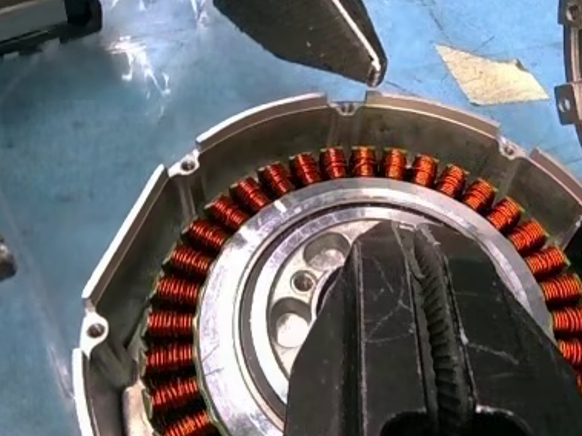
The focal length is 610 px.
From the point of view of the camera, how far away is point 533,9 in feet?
0.651

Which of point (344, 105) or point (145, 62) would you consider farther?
point (145, 62)

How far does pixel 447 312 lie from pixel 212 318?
1.81 inches

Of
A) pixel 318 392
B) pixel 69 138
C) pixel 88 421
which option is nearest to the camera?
pixel 318 392

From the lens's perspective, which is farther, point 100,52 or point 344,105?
point 100,52

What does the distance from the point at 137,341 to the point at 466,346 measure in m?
0.062

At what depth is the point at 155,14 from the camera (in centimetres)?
18.7

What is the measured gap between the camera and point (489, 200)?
0.119m

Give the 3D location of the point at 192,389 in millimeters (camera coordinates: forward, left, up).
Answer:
(100, 15, -27)

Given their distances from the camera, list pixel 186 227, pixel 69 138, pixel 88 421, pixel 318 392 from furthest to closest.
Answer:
pixel 69 138 → pixel 186 227 → pixel 88 421 → pixel 318 392

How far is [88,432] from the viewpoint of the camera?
88mm

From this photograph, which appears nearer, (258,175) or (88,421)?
(88,421)

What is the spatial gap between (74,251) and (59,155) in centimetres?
2.9

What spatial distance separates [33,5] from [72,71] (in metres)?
0.039

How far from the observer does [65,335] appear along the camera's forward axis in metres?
0.127

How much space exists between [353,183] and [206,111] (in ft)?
0.204

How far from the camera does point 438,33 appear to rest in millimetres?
189

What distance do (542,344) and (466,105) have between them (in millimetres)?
116

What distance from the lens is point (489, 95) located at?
173mm

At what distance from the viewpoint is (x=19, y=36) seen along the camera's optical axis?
13.7 centimetres

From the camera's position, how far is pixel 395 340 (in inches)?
2.66

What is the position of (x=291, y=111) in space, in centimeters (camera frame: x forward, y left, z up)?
(12.1, 0.0, 2.1)

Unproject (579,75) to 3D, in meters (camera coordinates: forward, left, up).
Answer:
(0.108, -0.054, 0.026)
